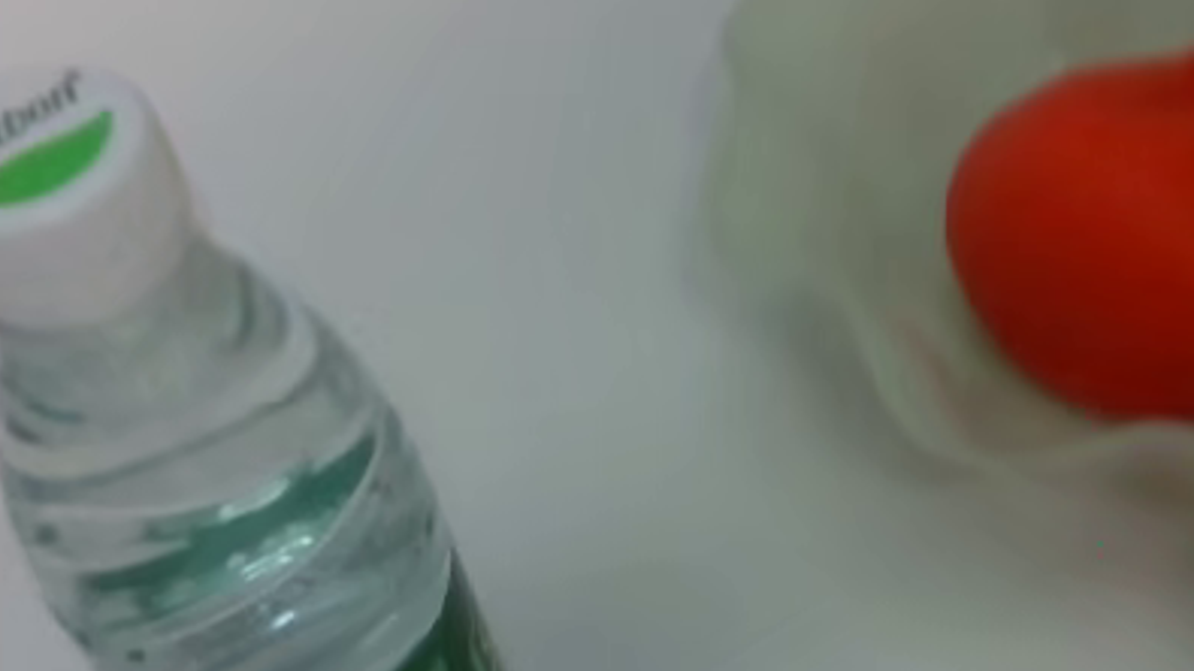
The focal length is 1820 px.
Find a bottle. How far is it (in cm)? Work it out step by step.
Pixel: (228, 518)
Edges: (43, 593), (395, 417)
Apparent span = sqrt((395 - 43)^2 + (593 - 417)^2) = 394 px
Real span: about 5.6 cm
Distance = focal length * real span / apparent span = 1820 * 5.6 / 394 = 25.9 cm
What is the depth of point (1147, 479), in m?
0.384
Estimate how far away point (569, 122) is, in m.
0.475
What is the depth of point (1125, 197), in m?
0.351
